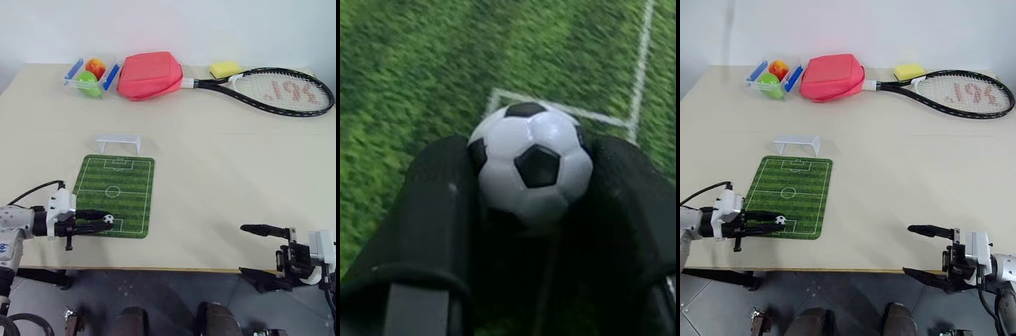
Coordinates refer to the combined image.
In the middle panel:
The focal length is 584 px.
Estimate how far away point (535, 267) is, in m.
0.099
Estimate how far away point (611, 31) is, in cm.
14.1
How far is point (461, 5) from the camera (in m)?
0.144
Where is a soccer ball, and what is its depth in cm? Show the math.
Location: (526, 161)
Edges: (514, 103), (551, 228)
Size in the image = √((551 − 514)² + (228 − 103)²) = 130 px
Physical size ≈ 2.0 cm
Depth = focal length × physical size ÷ size in the image = 584 × 2.0 ÷ 130 = 9.0 cm
